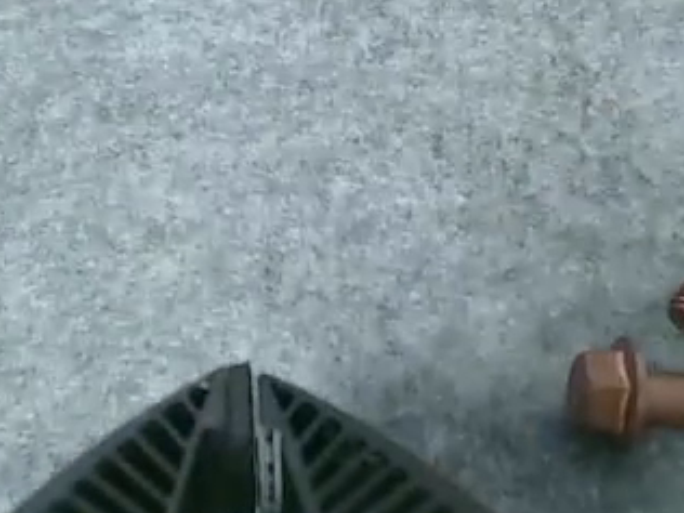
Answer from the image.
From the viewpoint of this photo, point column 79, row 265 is 198 mm away.
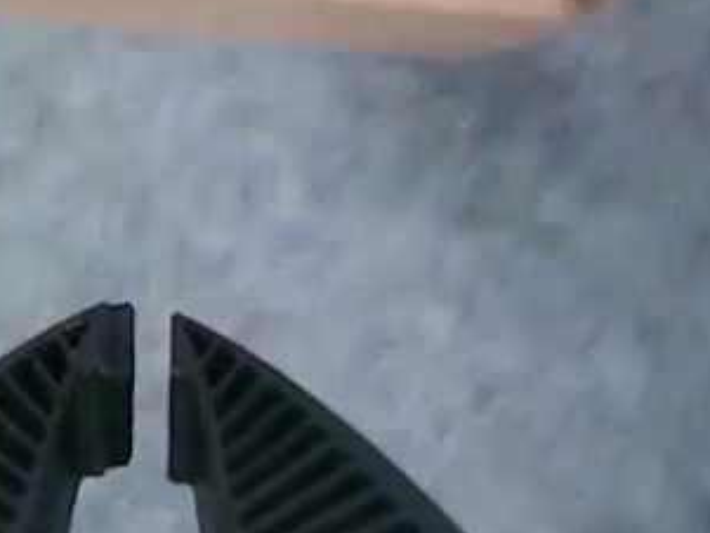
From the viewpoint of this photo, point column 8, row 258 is 206 mm away.
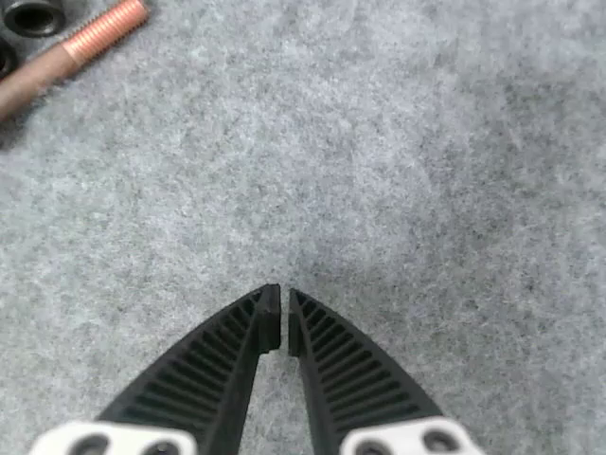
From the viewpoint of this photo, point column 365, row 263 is 140 mm away.
